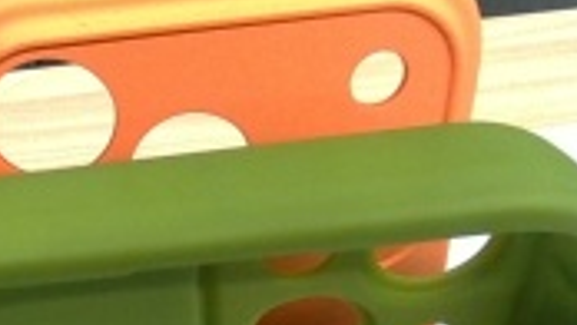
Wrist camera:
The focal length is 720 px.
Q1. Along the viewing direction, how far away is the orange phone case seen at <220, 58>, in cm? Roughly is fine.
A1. around 9 cm

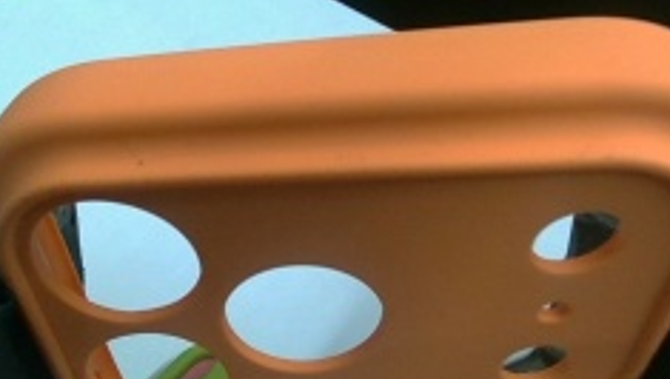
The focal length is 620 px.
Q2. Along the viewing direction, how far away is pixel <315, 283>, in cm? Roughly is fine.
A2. around 27 cm

